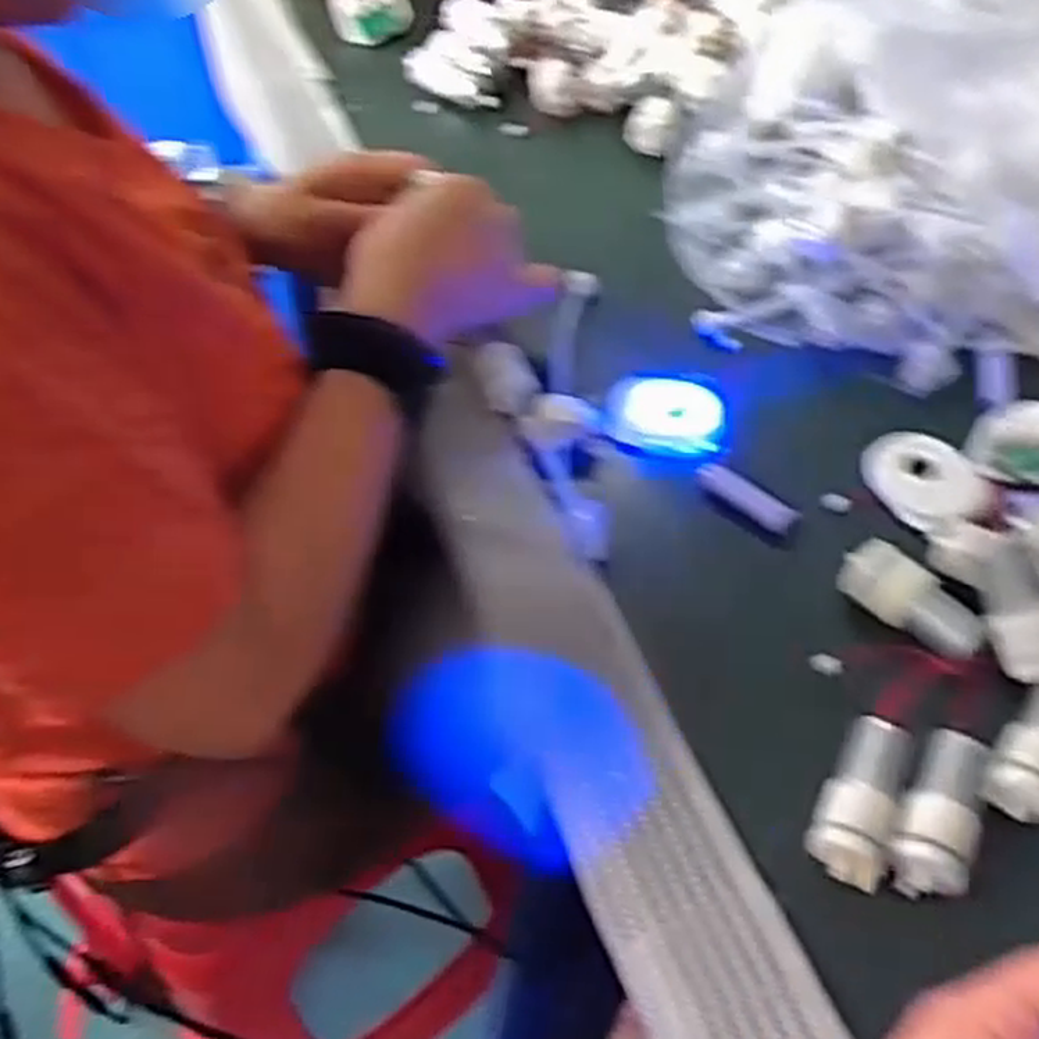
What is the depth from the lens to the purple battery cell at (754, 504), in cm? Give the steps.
Edge pixels: (698, 468), (791, 528)
Real size across the view ≈ 5.6 cm
Size in pixels = √((791 - 698)² + (528 - 468)²) = 111 px
Focal length ≈ 1060 px
Depth = focal length · real size / size in pixels = 1060 · 5.6 / 111 = 53.5 cm
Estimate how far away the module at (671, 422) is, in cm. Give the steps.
Edge pixels: (603, 410), (725, 421)
Real size across the view ≈ 6.7 cm
Size in pixels = √((725 - 603)² + (421 - 410)²) = 122 px
Depth = focal length · real size / size in pixels = 1060 · 6.7 / 122 = 58.2 cm
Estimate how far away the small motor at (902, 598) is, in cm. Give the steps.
Edge pixels: (845, 554), (981, 650)
Real size across the view ≈ 7.5 cm
Size in pixels = √((981 - 845)² + (650 - 554)²) = 166 px
Depth = focal length · real size / size in pixels = 1060 · 7.5 / 166 = 47.9 cm
